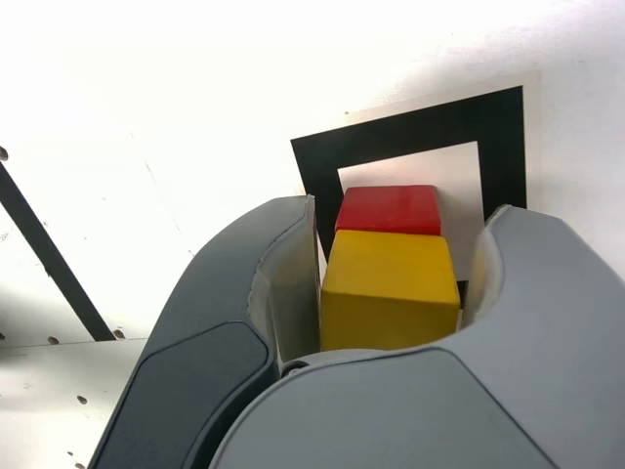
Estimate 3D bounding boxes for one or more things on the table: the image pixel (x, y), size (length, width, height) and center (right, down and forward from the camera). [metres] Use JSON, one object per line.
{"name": "red cube", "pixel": [397, 209], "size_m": [0.039, 0.005, 0.041], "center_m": [0.032, -0.013, 0.161]}

